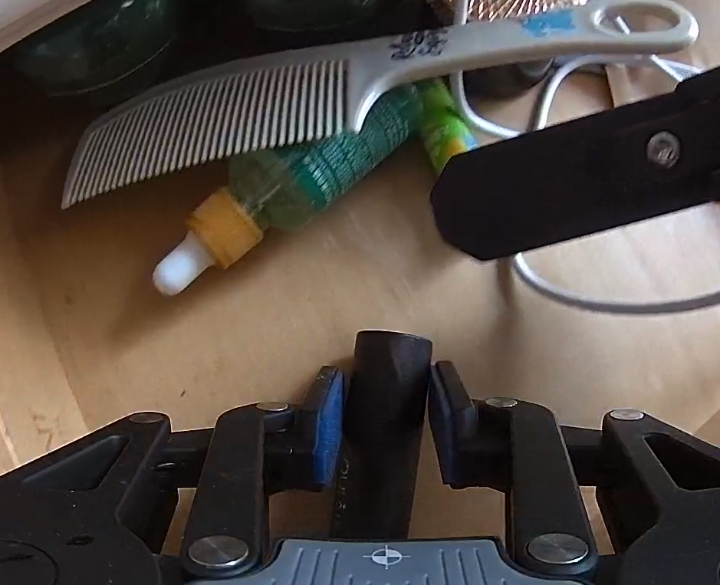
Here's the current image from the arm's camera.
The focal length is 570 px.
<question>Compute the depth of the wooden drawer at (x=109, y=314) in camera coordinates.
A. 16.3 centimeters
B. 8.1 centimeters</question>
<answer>A</answer>
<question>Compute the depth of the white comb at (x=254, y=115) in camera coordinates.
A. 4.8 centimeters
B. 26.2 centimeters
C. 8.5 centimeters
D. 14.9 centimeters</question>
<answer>D</answer>
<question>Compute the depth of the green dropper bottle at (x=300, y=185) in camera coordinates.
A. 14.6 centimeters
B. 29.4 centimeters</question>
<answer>A</answer>
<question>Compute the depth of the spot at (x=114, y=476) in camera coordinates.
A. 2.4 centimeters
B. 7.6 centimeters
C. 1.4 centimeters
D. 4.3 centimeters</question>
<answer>B</answer>
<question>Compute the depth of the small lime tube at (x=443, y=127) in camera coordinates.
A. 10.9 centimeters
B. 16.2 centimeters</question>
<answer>B</answer>
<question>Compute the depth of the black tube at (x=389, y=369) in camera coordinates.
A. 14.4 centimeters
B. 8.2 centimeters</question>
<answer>A</answer>
